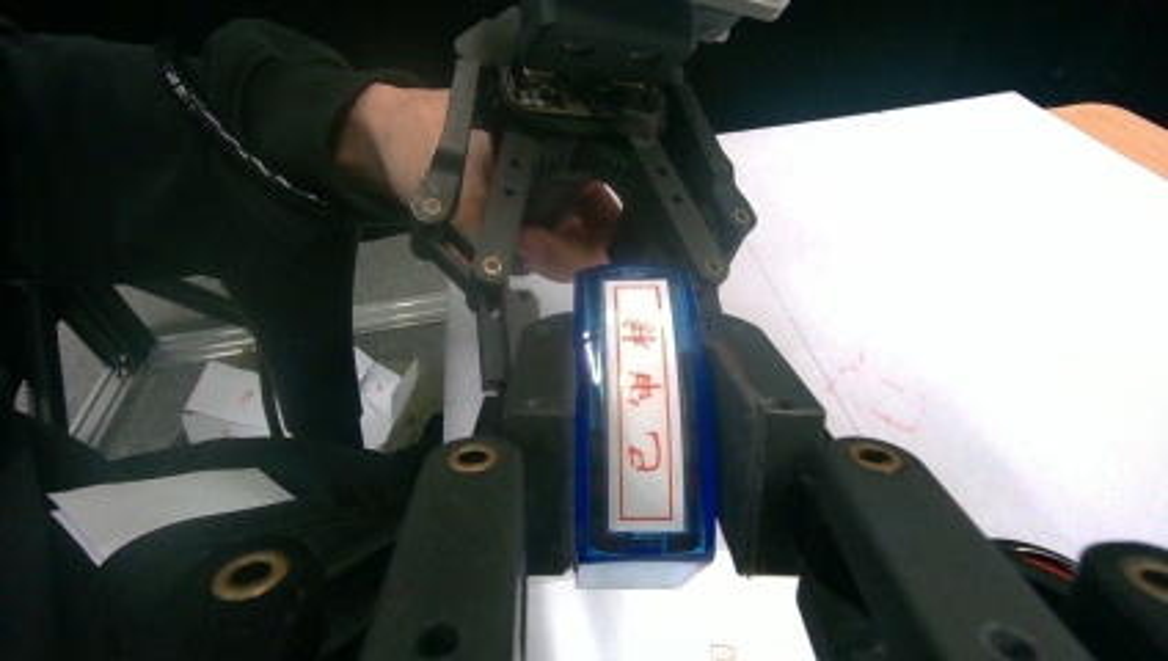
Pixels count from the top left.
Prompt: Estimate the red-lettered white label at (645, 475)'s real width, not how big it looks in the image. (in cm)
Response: About 1.0 centimetres.

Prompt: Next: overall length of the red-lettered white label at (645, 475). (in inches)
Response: About 1.5 inches.

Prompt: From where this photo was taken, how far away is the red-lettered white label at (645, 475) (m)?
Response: About 0.086 metres.

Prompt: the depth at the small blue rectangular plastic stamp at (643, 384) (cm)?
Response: About 9.0 centimetres.

